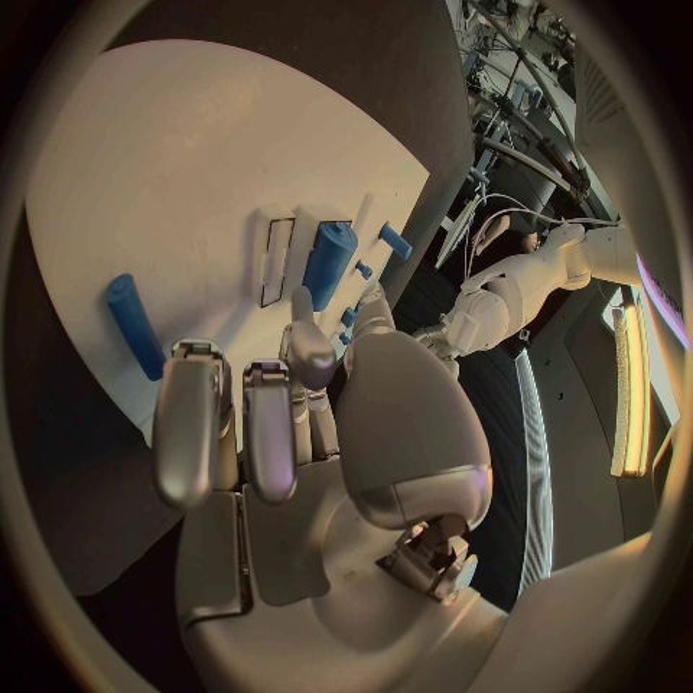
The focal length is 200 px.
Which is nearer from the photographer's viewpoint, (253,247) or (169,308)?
(169,308)

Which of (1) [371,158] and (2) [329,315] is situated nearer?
(1) [371,158]

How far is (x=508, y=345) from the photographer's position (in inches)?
87.36

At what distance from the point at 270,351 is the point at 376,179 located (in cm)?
17.9

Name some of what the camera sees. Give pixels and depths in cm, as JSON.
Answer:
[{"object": "block", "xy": [329, 263], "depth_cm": 13.3}]

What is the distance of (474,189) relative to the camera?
106.6 cm

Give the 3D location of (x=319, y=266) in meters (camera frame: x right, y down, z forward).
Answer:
(-0.016, -0.046, 0.135)

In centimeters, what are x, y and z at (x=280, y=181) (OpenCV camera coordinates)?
(-3.5, -7.7, 9.5)

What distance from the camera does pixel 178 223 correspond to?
0.210 feet

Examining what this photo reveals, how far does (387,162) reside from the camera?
0.157 m

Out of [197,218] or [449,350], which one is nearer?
[197,218]

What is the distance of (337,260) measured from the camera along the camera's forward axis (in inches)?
5.23

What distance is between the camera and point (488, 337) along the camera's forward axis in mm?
280

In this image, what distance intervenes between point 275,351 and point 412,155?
0.247 metres

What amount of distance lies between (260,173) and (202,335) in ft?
0.296

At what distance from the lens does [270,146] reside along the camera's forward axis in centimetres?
7.7

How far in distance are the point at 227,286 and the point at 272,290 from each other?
0.033 m

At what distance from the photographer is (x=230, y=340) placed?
140mm
